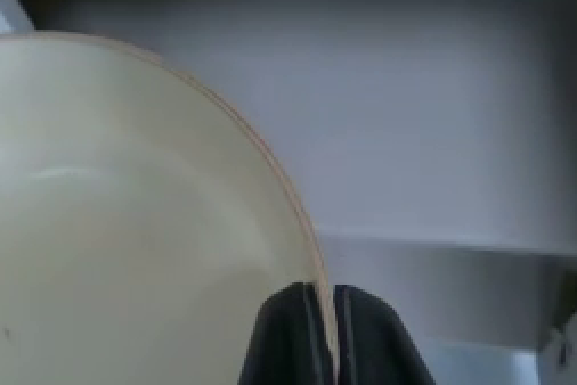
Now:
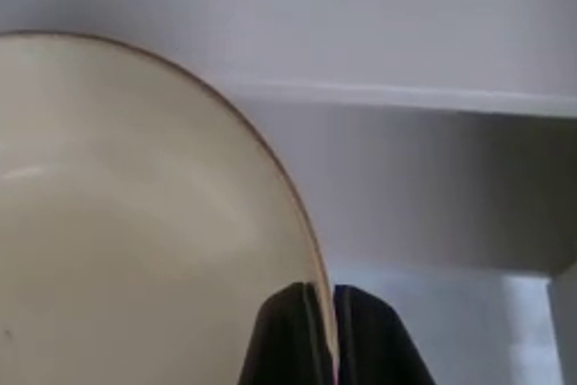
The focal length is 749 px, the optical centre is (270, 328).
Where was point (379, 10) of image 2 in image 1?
[388, 165]
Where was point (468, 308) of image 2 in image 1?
[477, 380]
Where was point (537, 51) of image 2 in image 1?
[489, 192]
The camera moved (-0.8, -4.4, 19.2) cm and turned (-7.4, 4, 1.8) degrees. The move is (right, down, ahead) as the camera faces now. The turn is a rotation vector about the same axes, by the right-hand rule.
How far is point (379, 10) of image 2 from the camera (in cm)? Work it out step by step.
In image 1: (388, 165)
Lens distortion: small
With the camera's turn undone = (388, 165) rotated by (7.4, -4, -1.8) degrees = (331, 59)
Parallax in y = 59 − 10 = 49 px
Pixels from centre = 59 − 328 = -269 px
Depth = (focal length × move down − pixels from centre × move ahead) / parallax = (749 × (-4.4) − (-269) × 19.2) / 49 = (-3295.6 − (-5164.8)) / 49 = 1869.2 / 49 = 38.1 cm
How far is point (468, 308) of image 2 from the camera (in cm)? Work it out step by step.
In image 1: (477, 380)
Lens distortion: small
With the camera's turn undone = (477, 380) rotated by (7.4, -4, -1.8) degrees = (422, 277)
Parallax in x = 422 − 468 = -46 px
Pixels from centre = 422 − 270 = 152 px
Depth = (focal length × move right − pixels from centre × move ahead) / parallax = (749 × (-0.8) − 152 × 19.2) / (-46) = (-599.2 − 2918.4) / (-46) = -3517.6 / (-46) = 76.5 cm
